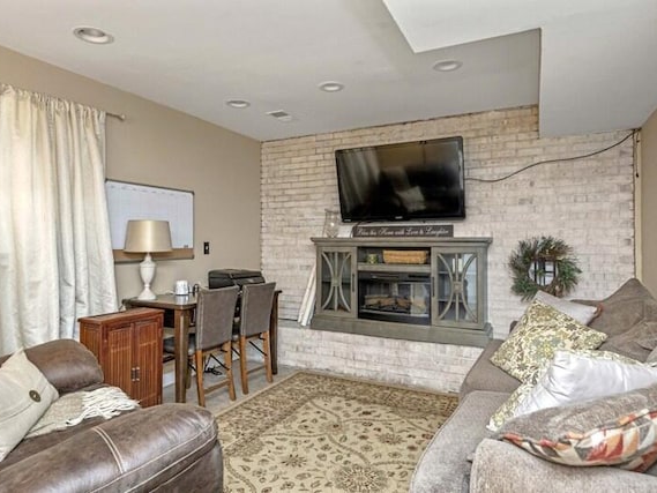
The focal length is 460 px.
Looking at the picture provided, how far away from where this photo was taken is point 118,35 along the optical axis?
2518mm

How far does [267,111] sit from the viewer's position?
3945mm

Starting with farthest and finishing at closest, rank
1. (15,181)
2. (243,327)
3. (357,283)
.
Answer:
(357,283), (243,327), (15,181)

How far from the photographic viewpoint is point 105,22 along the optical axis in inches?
93.4

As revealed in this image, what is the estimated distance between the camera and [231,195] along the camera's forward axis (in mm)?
4591

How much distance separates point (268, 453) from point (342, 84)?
2.46 metres

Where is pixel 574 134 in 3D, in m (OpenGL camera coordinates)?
(1.95, 0.89, -3.74)

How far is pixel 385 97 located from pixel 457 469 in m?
2.87

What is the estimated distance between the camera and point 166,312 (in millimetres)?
3535

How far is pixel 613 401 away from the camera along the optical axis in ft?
3.72

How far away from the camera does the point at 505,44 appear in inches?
104

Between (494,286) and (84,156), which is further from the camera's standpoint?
(494,286)

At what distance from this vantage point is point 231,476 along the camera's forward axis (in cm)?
227

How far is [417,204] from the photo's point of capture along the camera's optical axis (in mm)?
4193

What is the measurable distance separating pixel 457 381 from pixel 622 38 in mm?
2652

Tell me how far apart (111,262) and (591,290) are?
364cm

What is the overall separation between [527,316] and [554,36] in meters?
1.50

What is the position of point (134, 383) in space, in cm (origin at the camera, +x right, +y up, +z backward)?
(-123, -87, -290)

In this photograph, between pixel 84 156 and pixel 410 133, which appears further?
pixel 410 133

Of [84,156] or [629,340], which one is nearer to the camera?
[629,340]

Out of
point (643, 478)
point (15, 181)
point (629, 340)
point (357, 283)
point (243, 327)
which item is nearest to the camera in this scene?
point (643, 478)

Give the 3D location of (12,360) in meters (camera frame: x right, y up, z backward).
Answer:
(-1.27, -0.46, -1.82)

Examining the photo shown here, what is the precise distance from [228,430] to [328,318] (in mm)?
1695
